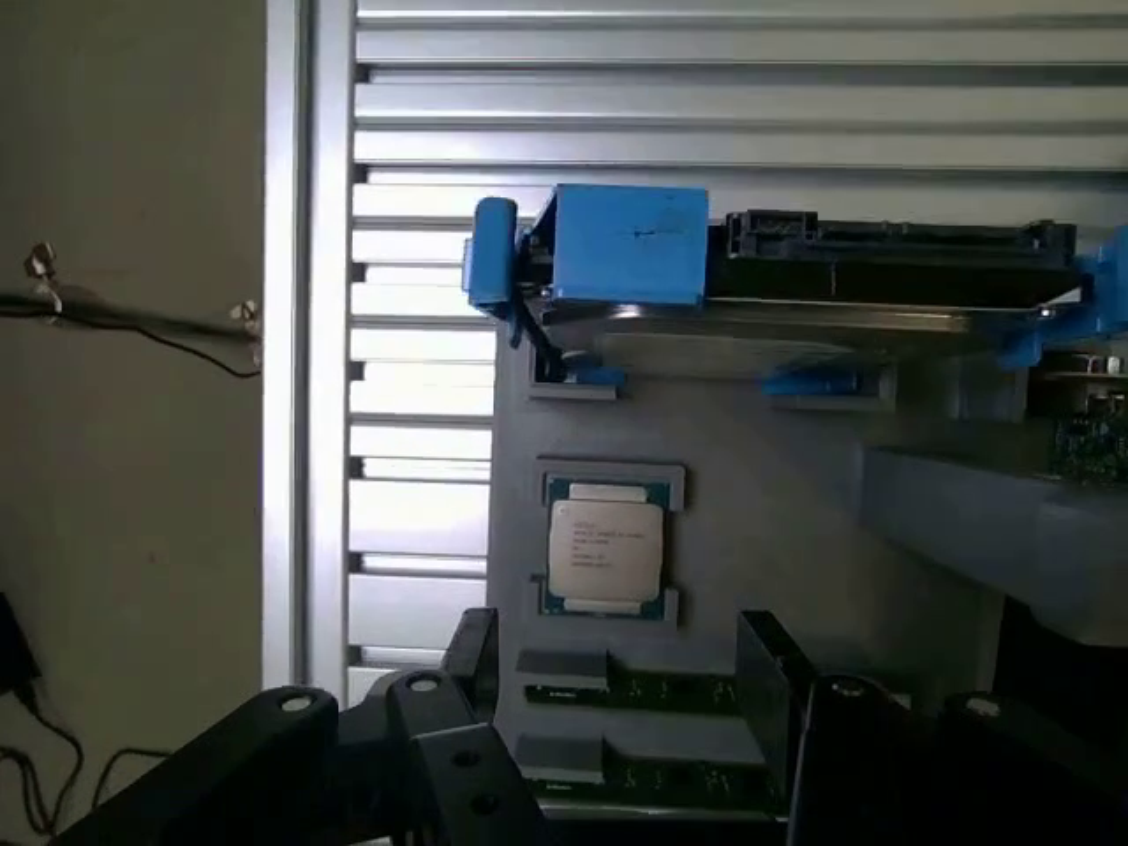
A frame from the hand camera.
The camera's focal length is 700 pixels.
<question>Does the small flat square silvery-topped cpu measure wider than 1 inch across? (yes/no)</question>
<answer>yes</answer>
<question>Where along the depth axis is the small flat square silvery-topped cpu, counting from the camera? Answer in a sentence.</question>
<answer>From the viewpoint of this photo, the small flat square silvery-topped cpu is 10.2 inches away.</answer>
